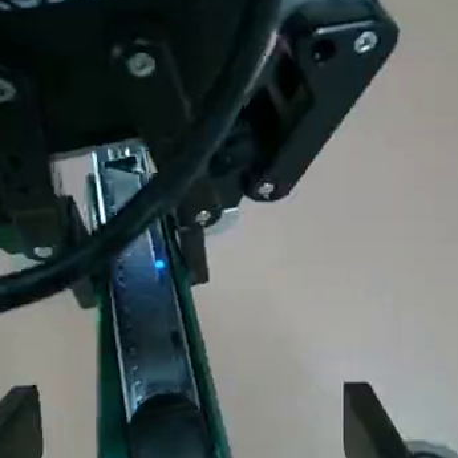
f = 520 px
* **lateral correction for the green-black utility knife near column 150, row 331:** left
